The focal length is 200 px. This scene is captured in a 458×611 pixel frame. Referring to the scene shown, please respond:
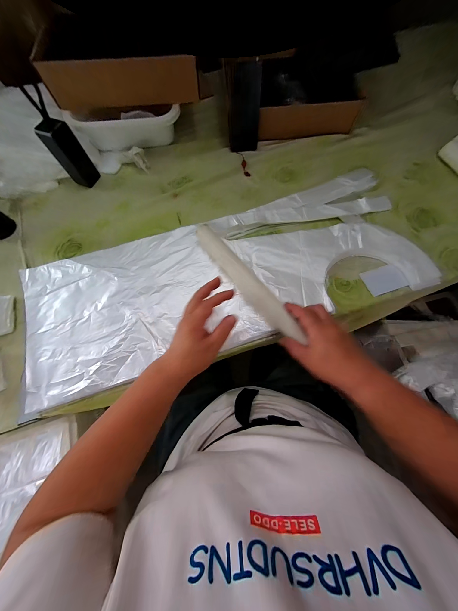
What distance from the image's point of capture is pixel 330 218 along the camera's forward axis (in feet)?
1.585

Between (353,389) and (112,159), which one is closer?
(353,389)

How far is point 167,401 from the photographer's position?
11.24 inches

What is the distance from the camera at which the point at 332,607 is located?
0.414 ft

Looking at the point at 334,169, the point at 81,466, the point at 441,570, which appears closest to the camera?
the point at 441,570

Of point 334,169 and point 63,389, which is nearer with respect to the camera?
point 63,389

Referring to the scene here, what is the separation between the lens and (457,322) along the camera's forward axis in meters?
0.728

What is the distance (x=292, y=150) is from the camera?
1.838 feet

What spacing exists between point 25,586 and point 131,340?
285mm

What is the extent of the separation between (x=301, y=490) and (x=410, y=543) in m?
0.079

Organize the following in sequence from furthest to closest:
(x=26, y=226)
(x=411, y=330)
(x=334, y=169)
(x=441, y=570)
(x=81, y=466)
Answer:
(x=411, y=330) > (x=334, y=169) > (x=26, y=226) > (x=81, y=466) > (x=441, y=570)

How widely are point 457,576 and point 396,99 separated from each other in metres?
1.142

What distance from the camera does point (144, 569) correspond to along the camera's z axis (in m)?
0.157

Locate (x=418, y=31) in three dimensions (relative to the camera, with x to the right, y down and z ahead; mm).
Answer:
(555, -802, 574)

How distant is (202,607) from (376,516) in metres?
0.146

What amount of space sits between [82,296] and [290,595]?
50.7 cm

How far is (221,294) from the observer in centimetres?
30.7

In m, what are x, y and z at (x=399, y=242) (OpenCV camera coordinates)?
(0.375, -0.138, 0.430)

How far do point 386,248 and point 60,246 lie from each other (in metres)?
0.767

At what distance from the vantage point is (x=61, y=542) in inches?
7.12

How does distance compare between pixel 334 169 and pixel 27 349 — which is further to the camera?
pixel 334 169

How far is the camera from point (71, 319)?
1.339ft

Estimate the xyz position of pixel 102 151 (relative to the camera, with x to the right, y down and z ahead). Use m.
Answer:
(-0.375, -0.455, 0.580)
